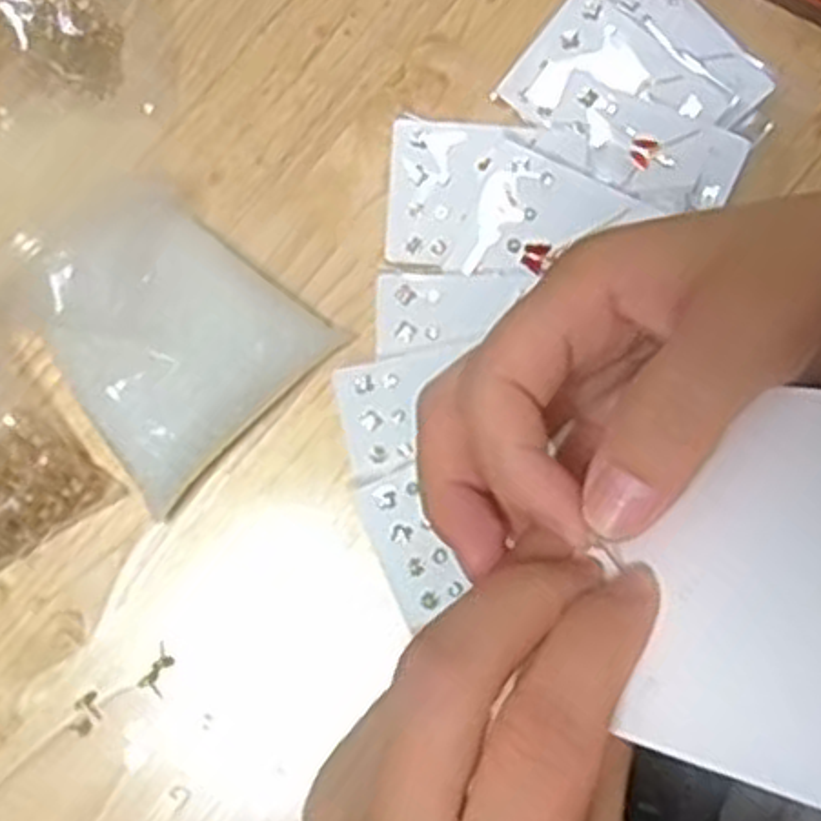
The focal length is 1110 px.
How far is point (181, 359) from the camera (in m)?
0.570
